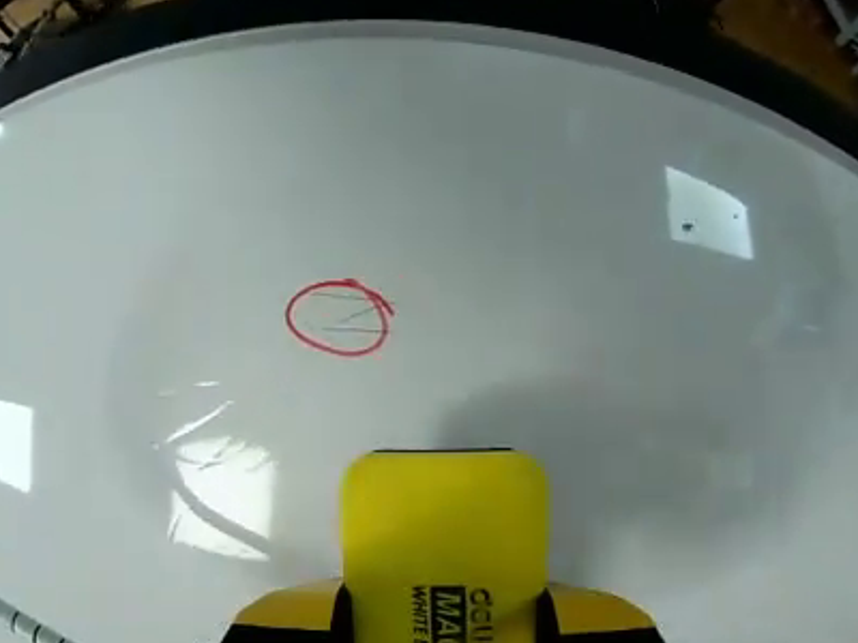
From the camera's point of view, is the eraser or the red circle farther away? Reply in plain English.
Farther: the red circle
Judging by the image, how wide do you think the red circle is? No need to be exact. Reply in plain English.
I'd put it at 29 mm.
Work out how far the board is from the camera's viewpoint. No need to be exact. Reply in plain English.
I'd estimate 167 mm.
